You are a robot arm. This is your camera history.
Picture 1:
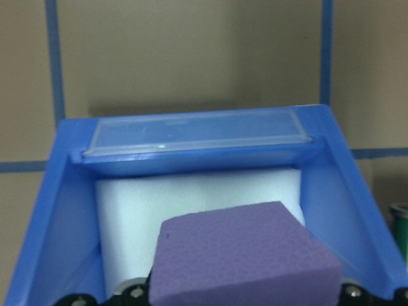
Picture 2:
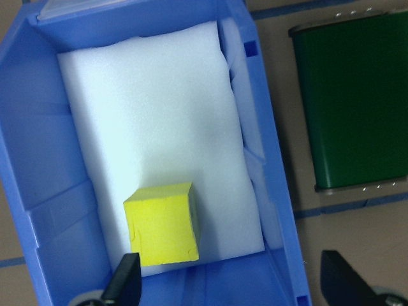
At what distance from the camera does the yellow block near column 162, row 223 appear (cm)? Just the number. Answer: 26.1
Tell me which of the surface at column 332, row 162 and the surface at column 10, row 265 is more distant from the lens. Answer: surface at column 10, row 265
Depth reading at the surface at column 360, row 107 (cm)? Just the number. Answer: 27.0
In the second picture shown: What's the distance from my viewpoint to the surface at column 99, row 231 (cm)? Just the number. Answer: 31.7
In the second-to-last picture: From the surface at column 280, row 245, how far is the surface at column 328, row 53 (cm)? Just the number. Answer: 21.0
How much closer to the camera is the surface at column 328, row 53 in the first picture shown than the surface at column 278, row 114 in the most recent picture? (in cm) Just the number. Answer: 7.0
